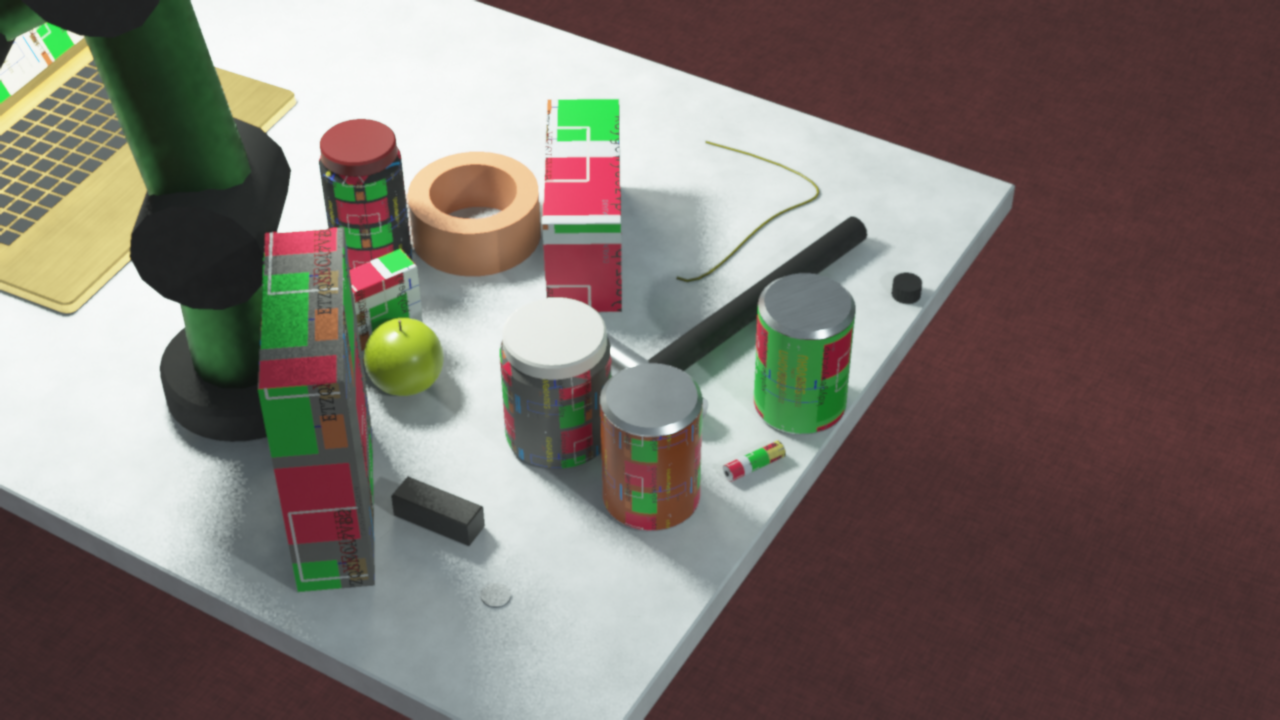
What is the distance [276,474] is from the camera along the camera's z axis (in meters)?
1.307

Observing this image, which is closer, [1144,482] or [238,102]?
[238,102]

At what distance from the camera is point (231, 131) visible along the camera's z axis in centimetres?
136.7

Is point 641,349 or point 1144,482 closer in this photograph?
point 641,349

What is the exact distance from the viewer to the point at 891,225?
1694 mm

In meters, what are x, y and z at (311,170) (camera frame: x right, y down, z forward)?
(-0.299, -0.173, 1.753)

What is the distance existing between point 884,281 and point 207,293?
1.885 ft

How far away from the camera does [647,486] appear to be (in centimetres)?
139.7

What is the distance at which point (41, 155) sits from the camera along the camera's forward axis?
1751 millimetres

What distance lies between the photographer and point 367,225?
5.207 ft

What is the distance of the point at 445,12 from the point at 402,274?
49.6cm

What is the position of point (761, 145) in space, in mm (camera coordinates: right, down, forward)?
(112, -198, 1779)

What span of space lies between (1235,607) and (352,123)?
1.422 meters

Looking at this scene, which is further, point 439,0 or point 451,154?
point 439,0

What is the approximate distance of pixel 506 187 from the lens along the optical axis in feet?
5.531

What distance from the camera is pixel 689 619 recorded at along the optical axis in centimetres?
137.5

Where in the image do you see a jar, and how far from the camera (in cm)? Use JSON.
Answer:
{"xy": [554, 381], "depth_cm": 141.6}

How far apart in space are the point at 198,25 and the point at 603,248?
1.292ft
